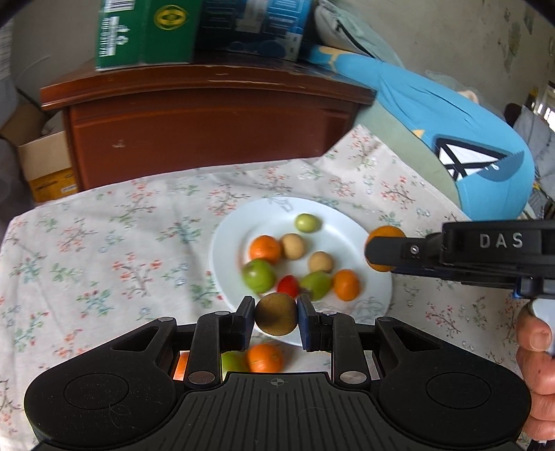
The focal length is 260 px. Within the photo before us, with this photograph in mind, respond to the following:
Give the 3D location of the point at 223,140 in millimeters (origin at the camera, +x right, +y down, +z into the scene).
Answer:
(-77, -140, 340)

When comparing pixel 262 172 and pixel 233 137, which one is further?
pixel 262 172

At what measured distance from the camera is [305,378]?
0.201 ft

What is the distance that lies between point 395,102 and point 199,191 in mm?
331

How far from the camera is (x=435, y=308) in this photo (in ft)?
0.901

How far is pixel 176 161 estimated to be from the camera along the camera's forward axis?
32.6cm

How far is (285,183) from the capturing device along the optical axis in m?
0.393

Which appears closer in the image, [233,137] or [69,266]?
[69,266]

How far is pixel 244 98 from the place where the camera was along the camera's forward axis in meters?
0.302

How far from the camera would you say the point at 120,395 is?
0.154ft

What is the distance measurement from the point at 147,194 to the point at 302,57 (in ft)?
1.574

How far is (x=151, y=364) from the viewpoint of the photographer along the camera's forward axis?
63 millimetres

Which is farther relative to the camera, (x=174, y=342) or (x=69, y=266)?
(x=69, y=266)

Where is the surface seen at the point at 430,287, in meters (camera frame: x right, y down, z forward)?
(0.202, 0.063, 0.298)

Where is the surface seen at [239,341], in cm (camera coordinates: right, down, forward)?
(-1.7, 4.4, 10.5)

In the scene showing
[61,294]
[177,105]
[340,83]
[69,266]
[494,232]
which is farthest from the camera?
[340,83]

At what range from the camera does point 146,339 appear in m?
0.083

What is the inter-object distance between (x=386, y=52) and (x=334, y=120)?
223 millimetres

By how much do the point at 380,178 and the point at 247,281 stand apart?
28.5cm

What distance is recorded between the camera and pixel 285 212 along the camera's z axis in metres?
0.328

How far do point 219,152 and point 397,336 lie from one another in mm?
339

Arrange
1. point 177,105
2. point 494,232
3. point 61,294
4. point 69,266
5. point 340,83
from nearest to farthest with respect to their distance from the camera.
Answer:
point 494,232 < point 61,294 < point 69,266 < point 177,105 < point 340,83

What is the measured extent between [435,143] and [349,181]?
0.168 metres
